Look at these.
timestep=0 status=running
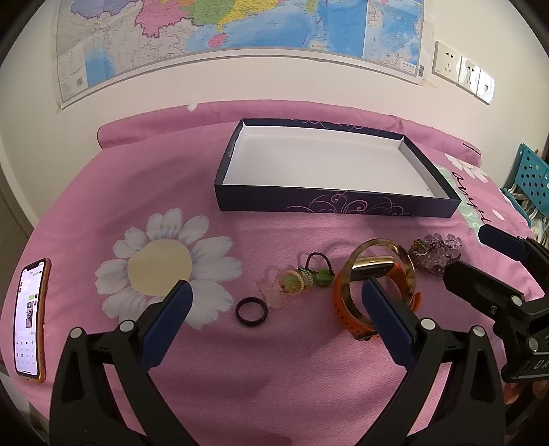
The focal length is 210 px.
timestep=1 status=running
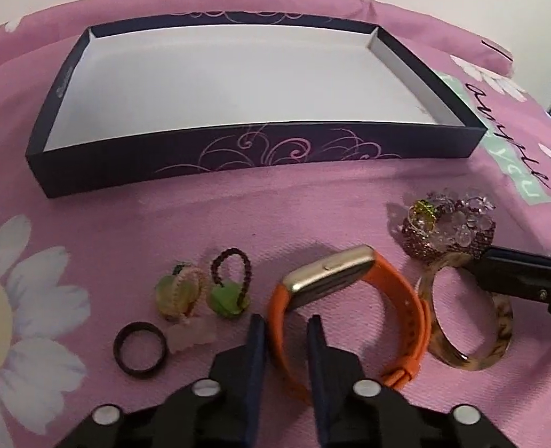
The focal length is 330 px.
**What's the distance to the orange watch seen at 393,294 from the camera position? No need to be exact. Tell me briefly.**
The depth is 139 millimetres.

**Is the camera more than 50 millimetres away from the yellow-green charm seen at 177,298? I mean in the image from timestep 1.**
Yes

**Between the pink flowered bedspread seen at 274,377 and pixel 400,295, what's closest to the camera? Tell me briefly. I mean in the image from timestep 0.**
That's the pink flowered bedspread seen at 274,377.

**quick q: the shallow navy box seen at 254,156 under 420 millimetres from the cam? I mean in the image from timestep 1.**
Yes

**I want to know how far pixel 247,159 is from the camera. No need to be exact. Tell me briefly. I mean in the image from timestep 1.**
It's roughly 173 millimetres from the lens.

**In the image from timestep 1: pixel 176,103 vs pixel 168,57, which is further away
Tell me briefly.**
Looks like pixel 168,57.

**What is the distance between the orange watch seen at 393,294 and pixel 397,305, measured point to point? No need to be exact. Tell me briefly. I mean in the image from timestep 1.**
It's about 5 millimetres.

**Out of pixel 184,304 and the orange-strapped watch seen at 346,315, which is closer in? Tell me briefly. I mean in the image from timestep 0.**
Pixel 184,304.

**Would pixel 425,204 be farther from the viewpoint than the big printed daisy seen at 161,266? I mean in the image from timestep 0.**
Yes

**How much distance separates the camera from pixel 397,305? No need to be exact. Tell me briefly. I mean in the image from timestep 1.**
138 millimetres from the camera.

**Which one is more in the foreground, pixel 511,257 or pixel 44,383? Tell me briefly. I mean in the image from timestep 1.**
Looks like pixel 44,383.

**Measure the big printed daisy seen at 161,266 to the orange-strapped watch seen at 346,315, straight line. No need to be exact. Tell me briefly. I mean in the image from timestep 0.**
It comes to 150 millimetres.

